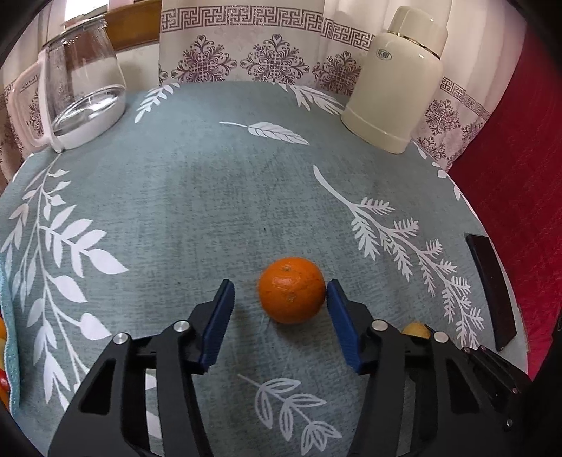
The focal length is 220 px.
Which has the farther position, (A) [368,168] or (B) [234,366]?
(A) [368,168]

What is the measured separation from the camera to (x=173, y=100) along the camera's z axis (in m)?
0.269

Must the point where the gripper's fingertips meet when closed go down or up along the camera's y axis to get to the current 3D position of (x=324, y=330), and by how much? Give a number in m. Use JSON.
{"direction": "down", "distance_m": 0.030}

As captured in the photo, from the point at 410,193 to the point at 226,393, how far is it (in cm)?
27.9

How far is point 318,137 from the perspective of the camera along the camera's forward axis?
259mm

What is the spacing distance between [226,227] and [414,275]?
0.166 meters

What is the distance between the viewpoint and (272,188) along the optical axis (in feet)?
0.620

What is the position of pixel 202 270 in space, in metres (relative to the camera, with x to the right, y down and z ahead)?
(-0.051, 0.027, 0.138)

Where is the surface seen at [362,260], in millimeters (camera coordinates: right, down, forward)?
(67, 24, 163)

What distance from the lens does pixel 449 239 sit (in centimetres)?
20.5

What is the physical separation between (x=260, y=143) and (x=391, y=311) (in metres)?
0.209

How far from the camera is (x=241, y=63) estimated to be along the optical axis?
1.176 feet

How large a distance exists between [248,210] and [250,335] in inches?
3.76

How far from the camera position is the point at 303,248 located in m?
0.161

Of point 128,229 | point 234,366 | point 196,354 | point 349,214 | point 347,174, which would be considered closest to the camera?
point 196,354

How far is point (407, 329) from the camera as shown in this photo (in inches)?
4.65

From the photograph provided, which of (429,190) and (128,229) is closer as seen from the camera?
(128,229)

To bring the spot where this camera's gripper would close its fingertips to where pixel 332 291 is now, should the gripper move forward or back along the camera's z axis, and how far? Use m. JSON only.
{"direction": "back", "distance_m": 0.022}

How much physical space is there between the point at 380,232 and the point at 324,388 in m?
0.140

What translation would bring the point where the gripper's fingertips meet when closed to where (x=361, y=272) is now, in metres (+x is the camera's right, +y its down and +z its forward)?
(0.065, -0.002, 0.027)

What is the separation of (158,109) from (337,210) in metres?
0.291

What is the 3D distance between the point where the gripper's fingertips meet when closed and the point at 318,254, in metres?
0.045

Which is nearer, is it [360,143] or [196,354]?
[196,354]

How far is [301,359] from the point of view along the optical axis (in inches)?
4.55

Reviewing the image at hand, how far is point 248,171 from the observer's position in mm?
195

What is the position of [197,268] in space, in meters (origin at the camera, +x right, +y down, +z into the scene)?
(-0.055, 0.026, 0.138)

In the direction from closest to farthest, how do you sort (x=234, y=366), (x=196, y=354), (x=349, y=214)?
(x=196, y=354), (x=234, y=366), (x=349, y=214)
